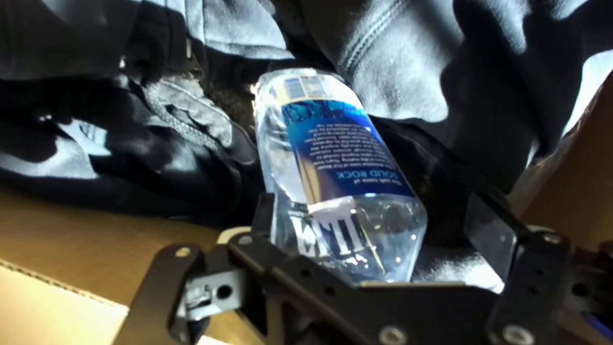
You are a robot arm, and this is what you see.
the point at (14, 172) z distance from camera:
16.3 cm
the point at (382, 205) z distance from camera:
14.2 cm
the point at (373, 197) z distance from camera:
14.2 cm
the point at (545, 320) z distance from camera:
7.3 cm
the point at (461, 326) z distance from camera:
8.2 cm
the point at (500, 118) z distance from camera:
21.8 cm
